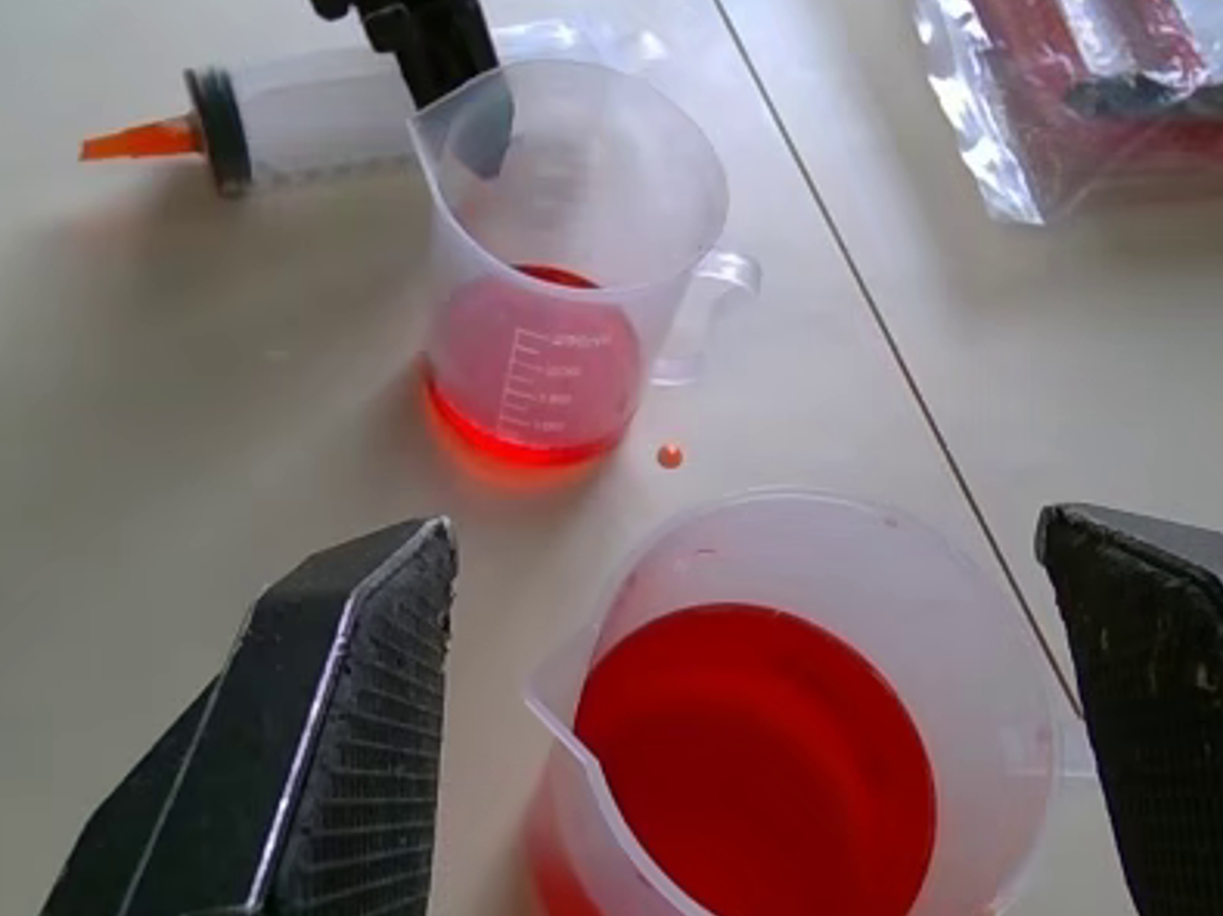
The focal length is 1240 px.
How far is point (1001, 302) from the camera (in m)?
0.429
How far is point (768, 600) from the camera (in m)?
0.276
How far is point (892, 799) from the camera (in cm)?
28.8
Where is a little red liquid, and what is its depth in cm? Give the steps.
Position in the image: (535, 374)
Edges: (431, 350), (638, 402)
Span in pixels = √((638 - 431)² + (402 - 350)²) = 213 px
Real span ≈ 5.8 cm
Distance = focal length × real span / span in pixels = 1240 × 5.8 / 213 = 33.8 cm
